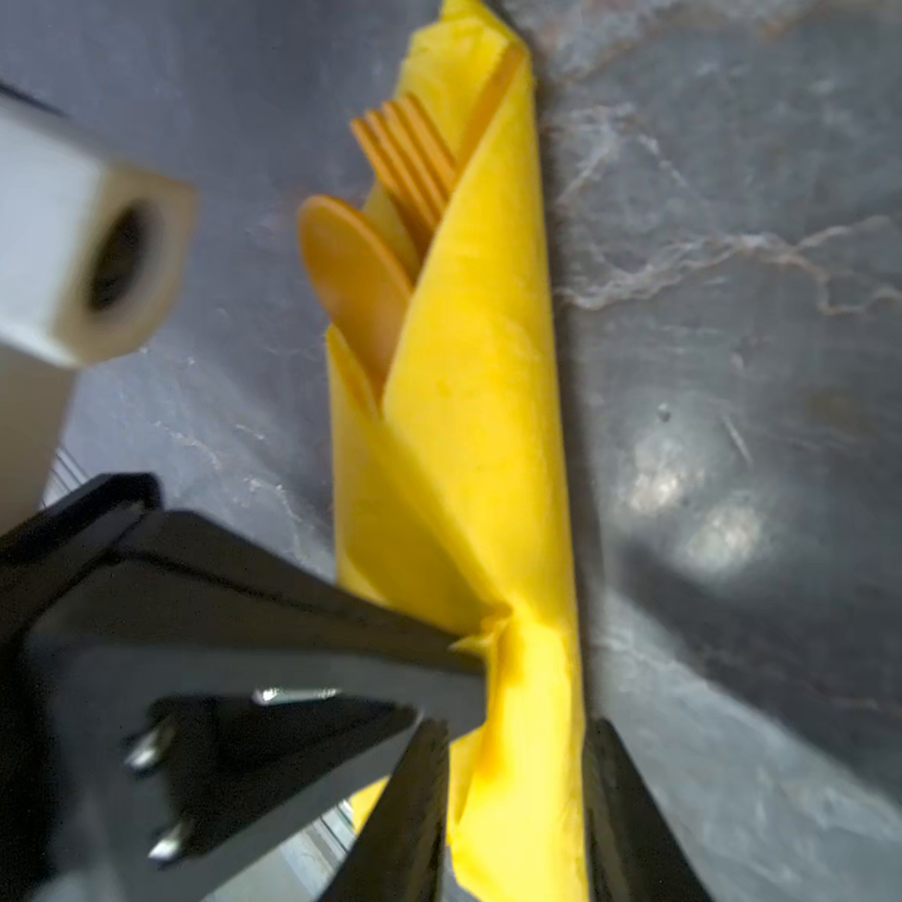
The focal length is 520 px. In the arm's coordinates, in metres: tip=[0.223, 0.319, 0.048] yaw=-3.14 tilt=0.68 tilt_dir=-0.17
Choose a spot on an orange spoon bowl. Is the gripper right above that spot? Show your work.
Orange spoon bowl: pixel (357, 275)
Spot straight below the gripper: (577, 667)
Gap right in the image ~ -0.053 m
Gap up in the image ~ 0.074 m
Image right, in the arm's axes = (cos(yaw), sin(yaw)) = (cos(-3.14), sin(-3.14)) = (-1.000, -0.002)
Image up, in the arm's axes = (-sin(yaw), cos(yaw)) = (0.002, -1.000)
Move = gap right * image right + gap up * image up = -0.053 * (-1.000, -0.002) + 0.074 * (0.002, -1.000) = (0.053, -0.074) m
New position = tip + move = (0.223, 0.319) + (0.053, -0.074) = (0.276, 0.245) m
Length of the move = sqrt(0.053**2 + (-0.074)**2) = 0.091 m
Lined up (within 0.02 m)? 0.091 >= 0.02, so no
